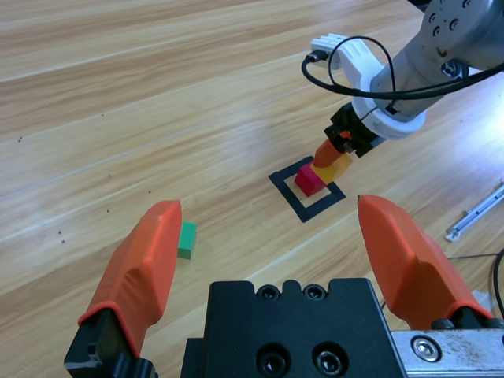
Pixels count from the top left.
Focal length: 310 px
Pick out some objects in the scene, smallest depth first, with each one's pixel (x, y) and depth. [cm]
1. metal rail: [455, 353], 6.8 cm
2. green block: [187, 239], 42.3 cm
3. red cube: [306, 179], 51.3 cm
4. metal rail: [454, 232], 53.5 cm
5. black square frame: [278, 179], 54.4 cm

